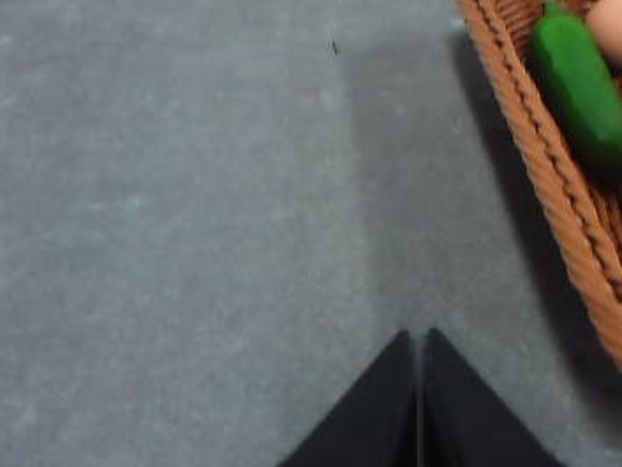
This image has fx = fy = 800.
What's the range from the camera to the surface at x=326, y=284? Maybe 32.2 cm.
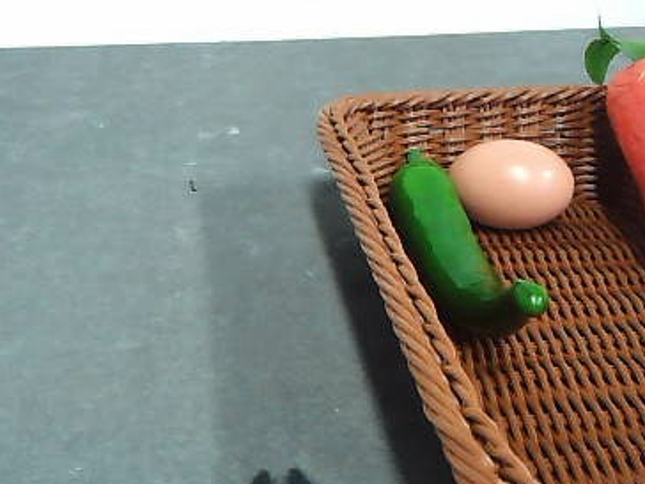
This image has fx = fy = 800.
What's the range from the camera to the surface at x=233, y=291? Maybe 37.7 cm.
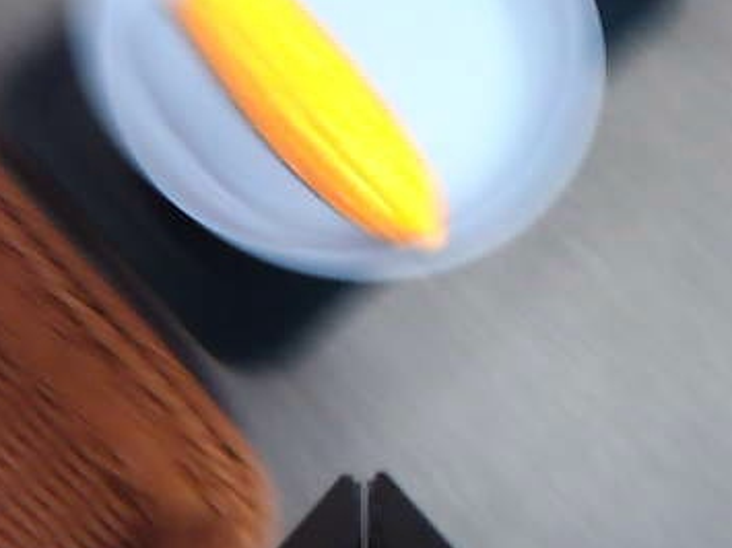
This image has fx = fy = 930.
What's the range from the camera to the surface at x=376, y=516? Maybe 10.7 cm.
